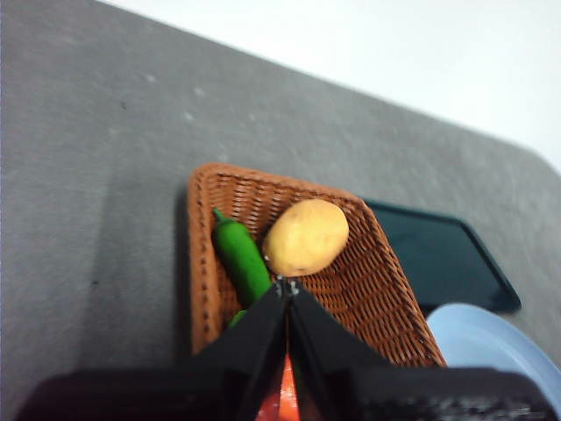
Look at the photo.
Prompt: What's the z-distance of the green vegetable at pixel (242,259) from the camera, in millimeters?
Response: Roughly 325 mm

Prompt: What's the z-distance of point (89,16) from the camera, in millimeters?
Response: Roughly 572 mm

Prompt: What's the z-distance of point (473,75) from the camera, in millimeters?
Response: Roughly 879 mm

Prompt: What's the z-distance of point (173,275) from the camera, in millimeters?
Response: Roughly 334 mm

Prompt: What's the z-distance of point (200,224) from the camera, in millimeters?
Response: Roughly 302 mm

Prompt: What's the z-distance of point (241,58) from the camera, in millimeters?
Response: Roughly 696 mm

